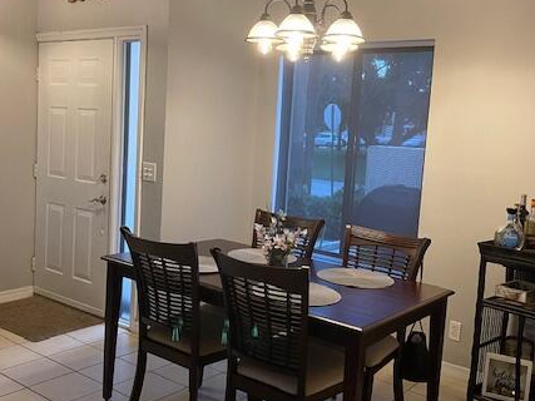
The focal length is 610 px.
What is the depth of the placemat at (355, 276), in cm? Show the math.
Opposite edges: (316, 274), (394, 281)
Physical size ≈ 37.9 cm
Size in the image = √((394 − 316)² + (281 − 274)²) = 78 px
Distance from the camera = focal length × physical size / size in the image = 610 × 37.9 / 78 = 296.4 cm
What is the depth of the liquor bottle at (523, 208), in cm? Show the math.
Opposite edges: (521, 194), (523, 227)
Physical size ≈ 17.1 cm
Size in the image = √((523 − 521)² + (227 − 194)²) = 33 px
Distance from the camera = focal length × physical size / size in the image = 610 × 17.1 / 33 = 316.1 cm
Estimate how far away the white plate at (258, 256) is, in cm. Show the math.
Opposite edges: (227, 252), (295, 261)
Physical size ≈ 35.8 cm
Size in the image = √((295 − 227)² + (261 − 252)²) = 69 px
Distance from the camera = focal length × physical size / size in the image = 610 × 35.8 / 69 = 316.5 cm
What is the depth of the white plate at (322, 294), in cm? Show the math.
Opposite edges: (308, 296), (341, 296)
Physical size ≈ 13.9 cm
Size in the image = 341 − 308 = 33 px
Distance from the camera = focal length × physical size / size in the image = 610 × 13.9 / 33 = 256.9 cm
